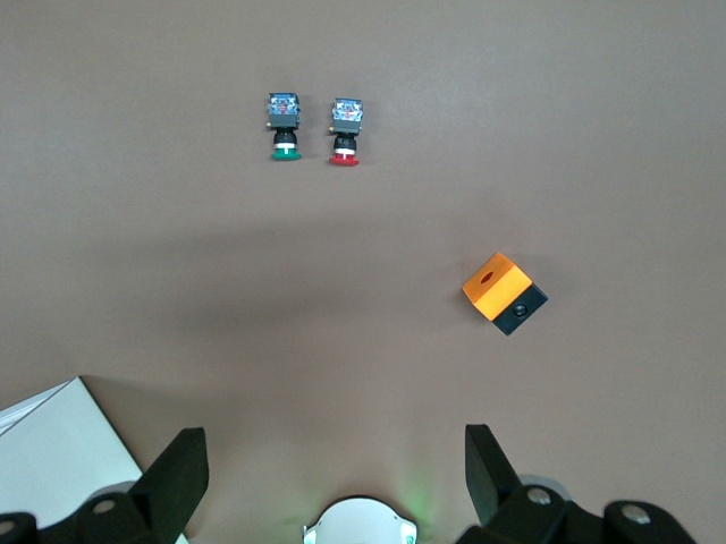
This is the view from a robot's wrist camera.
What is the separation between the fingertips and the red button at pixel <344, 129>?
The red button at pixel <344, 129> is 447 millimetres away.

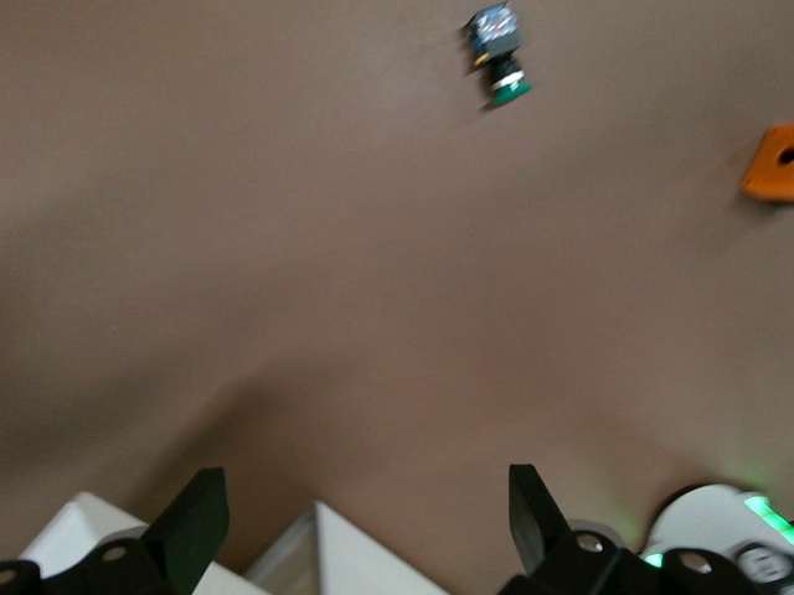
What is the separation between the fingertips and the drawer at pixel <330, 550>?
The drawer at pixel <330, 550> is 345 millimetres away.

